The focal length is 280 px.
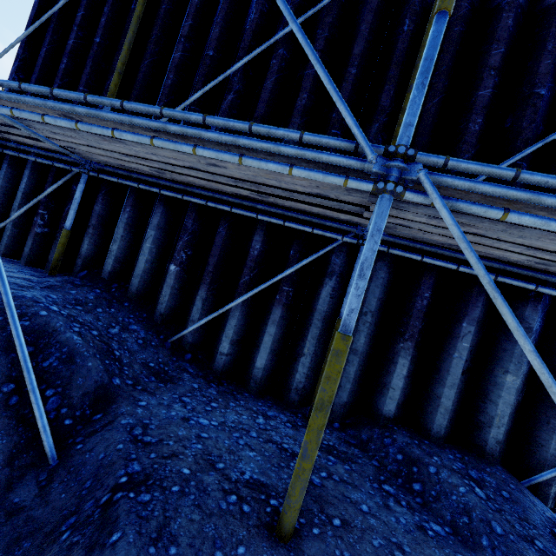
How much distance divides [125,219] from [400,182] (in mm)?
3648

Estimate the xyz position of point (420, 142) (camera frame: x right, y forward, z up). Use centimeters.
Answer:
(162, 316, 153)

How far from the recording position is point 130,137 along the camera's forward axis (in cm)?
203

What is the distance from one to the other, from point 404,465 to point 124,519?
227 cm

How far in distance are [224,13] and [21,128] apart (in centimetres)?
302

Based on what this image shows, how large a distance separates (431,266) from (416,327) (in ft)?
2.26

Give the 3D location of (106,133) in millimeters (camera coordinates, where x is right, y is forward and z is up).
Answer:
(-1285, 2082, 1083)

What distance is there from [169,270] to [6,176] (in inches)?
135

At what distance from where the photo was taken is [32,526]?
1550 mm

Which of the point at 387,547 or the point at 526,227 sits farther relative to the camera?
the point at 526,227

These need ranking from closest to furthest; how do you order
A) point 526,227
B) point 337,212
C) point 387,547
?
1. point 387,547
2. point 526,227
3. point 337,212

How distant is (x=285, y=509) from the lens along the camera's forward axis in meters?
1.56

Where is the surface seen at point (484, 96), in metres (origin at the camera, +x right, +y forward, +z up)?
(2.27, 3.06, 1.99)

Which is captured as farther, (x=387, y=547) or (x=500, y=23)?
(x=500, y=23)

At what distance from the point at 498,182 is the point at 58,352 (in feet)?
15.4

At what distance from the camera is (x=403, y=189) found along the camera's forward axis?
157cm

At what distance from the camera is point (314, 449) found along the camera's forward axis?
1.56 metres

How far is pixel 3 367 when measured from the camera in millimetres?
2215

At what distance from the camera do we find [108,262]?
3.91 m

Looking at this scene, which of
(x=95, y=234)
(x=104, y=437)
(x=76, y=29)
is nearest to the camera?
(x=104, y=437)

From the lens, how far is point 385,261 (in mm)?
3129

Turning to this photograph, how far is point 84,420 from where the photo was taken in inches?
85.7

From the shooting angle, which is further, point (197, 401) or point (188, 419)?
point (197, 401)
